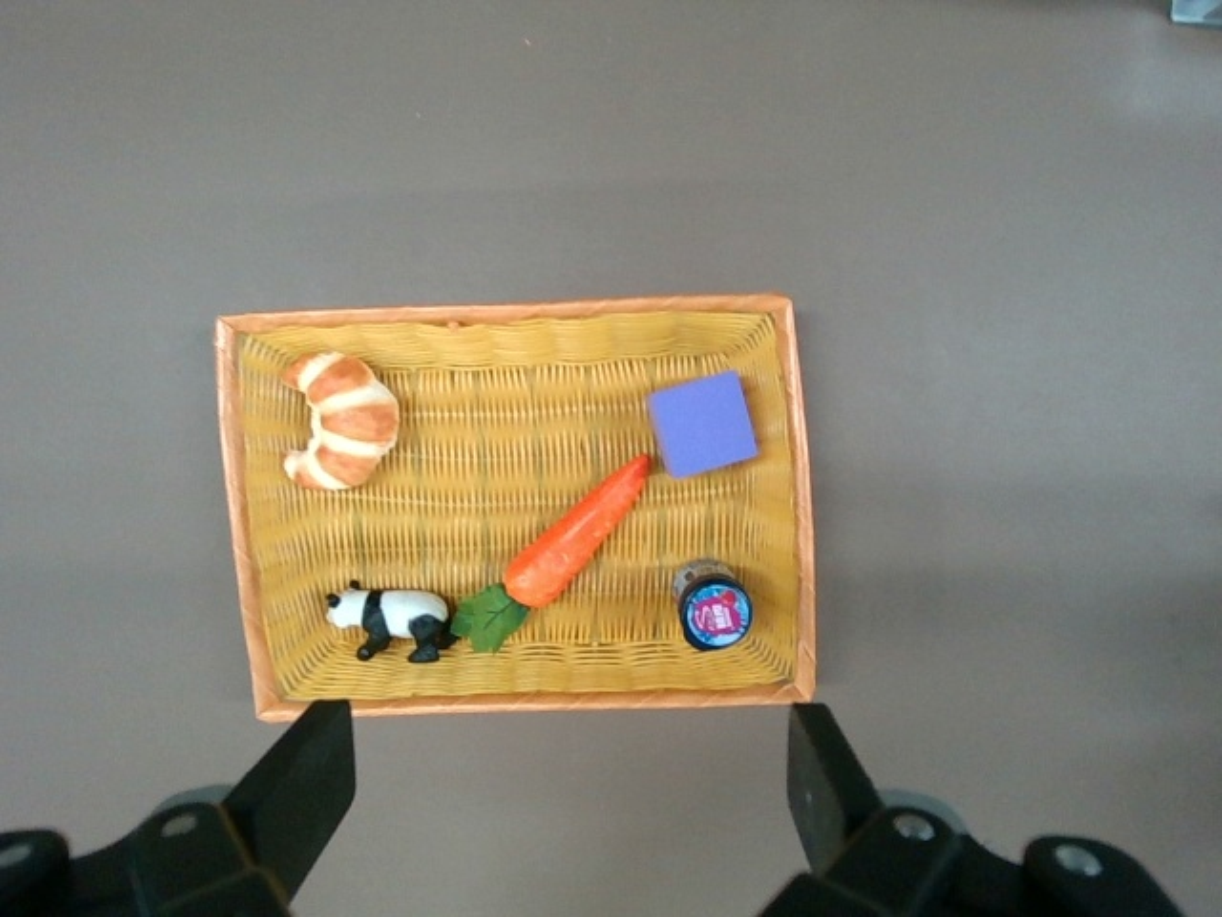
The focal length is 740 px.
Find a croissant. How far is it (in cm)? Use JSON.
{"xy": [354, 409], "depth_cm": 51.5}
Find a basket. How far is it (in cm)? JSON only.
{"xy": [520, 396], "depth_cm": 56.4}
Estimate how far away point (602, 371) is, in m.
0.563
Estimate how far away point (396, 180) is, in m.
0.557
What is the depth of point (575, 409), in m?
0.565
